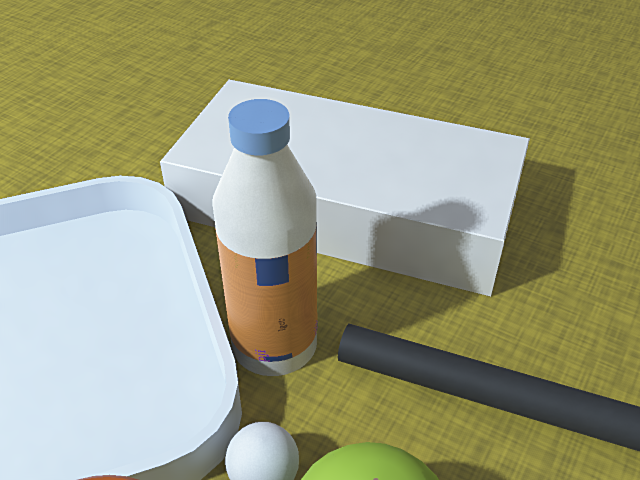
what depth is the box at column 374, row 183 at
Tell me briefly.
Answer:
It's 51.1 centimetres away.
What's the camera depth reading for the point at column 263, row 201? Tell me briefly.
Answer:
Roughly 36.8 centimetres from the viewpoint.
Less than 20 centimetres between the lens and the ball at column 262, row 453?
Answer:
No.
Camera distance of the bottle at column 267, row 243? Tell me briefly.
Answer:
Looks like 37.9 centimetres.
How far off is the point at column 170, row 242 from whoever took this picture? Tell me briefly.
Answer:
The point at column 170, row 242 sits about 54.2 centimetres away.
